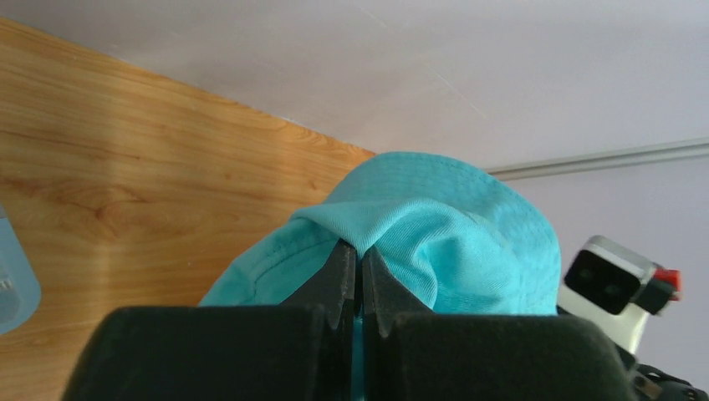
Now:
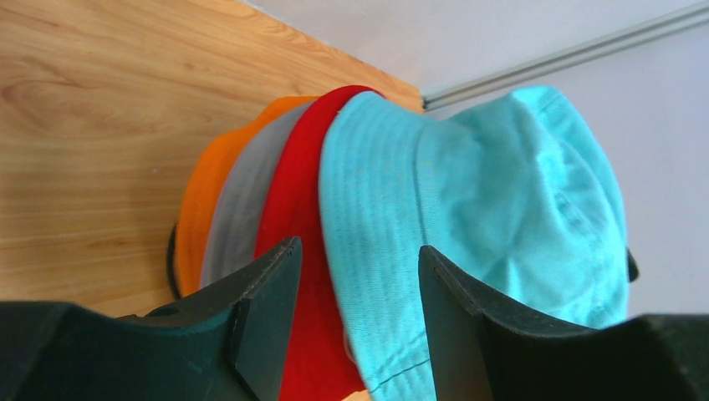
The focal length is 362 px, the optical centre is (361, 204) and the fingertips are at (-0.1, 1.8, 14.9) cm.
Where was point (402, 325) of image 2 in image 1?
out of view
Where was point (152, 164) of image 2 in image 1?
[188, 258]
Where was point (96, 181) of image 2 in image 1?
[146, 275]
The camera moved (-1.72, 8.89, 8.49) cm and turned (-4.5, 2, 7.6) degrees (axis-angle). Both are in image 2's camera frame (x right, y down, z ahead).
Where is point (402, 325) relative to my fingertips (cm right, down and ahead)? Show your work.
Same point in image 1: out of view, so can't triangulate
Depth ≈ 17.0 cm
Right of the camera = (x − centre x) × depth / focal length = (402 − 361) × 17.0 / 362 = 1.9 cm
Down from the camera = (y − centre y) × depth / focal length = (325 − 204) × 17.0 / 362 = 5.7 cm
Offset = (right, down, depth) − fingertips = (1.9, 5.7, 17.0) − (-0.1, 1.8, 14.9) = (2.0, 3.9, 2.1) cm
If I closed now, would that point be between the fingertips? no
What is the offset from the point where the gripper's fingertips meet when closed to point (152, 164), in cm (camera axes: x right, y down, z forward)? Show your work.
Same point in image 1: (188, 258)
Lens distortion: small
Without the rotation = (188, 258) rotated by (4.5, -2, -7.6) degrees = (181, 253)
Shift in y = 253 − 164 = 89 px
Pixels from centre = 253 − 204 = 49 px
Depth = (focal length × move down − pixels from centre × move ahead) / shift = (362 × 8.89 − 49 × 8.49) / 89 = (3218.18 − 416.01) / 89 = 2802.17 / 89 = 31.5 cm
Right of the camera = (x − centre x) × depth / focal length = (152 − 361) × 31.5 / 362 = -18.2 cm
Down from the camera = (y − centre y) × depth / focal length = (164 − 204) × 31.5 / 362 = -3.5 cm
Offset = (right, down, depth) − fingertips = (-18.2, -3.5, 31.5) − (-0.1, 1.8, 14.9) = (-18.1, -5.3, 16.6) cm
If I closed now, would that point be between the fingertips? no
